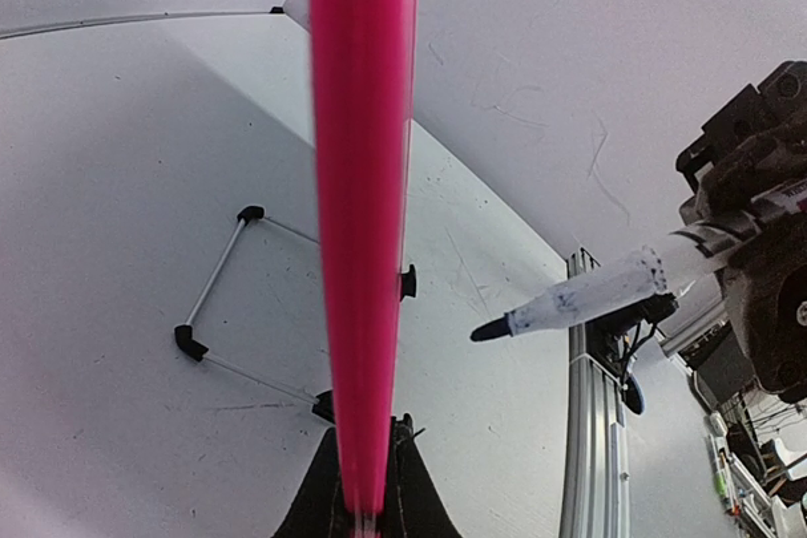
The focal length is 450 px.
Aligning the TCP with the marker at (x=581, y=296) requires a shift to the right.
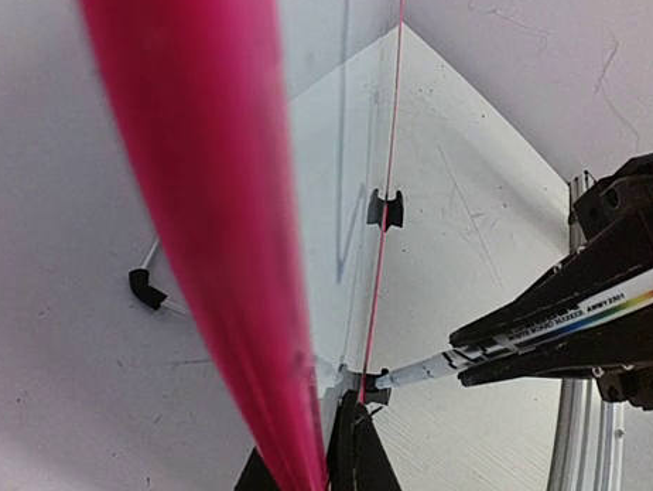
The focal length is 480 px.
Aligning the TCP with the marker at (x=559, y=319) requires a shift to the right.
